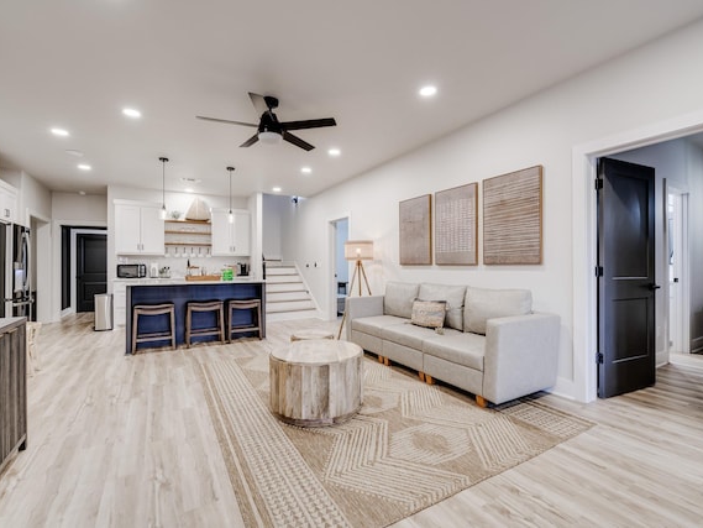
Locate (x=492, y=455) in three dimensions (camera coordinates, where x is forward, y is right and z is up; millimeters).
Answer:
(2165, 878, -1200)

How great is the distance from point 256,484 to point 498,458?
4.78 ft

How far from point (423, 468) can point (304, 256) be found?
22.4 feet

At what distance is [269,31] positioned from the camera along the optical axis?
7.96ft

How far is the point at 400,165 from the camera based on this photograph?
5.20 m

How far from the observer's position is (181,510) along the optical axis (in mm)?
1652

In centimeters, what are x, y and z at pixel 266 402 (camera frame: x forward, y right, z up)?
(295, -75, -120)

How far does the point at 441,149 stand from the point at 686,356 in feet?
13.3

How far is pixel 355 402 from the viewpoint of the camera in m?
2.64

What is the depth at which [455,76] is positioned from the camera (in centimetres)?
304

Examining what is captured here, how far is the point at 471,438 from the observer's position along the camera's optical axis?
7.78 feet

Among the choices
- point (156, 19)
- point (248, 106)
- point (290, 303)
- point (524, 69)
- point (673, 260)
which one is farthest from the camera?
point (290, 303)

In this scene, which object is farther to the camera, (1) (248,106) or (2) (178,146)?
(2) (178,146)

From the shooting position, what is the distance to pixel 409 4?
2193 mm

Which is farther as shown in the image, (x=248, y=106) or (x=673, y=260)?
(x=673, y=260)

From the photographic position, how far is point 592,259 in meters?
3.02

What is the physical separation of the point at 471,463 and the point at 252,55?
328 cm

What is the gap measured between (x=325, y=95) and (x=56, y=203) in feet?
24.1

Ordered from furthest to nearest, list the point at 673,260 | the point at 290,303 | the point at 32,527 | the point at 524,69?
the point at 290,303 > the point at 673,260 > the point at 524,69 > the point at 32,527

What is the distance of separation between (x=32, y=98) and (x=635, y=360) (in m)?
6.32

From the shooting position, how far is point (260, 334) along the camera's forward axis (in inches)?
210

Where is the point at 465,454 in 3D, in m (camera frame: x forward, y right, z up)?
(2.17, 0.71, -1.20)

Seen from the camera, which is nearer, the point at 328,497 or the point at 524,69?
the point at 328,497
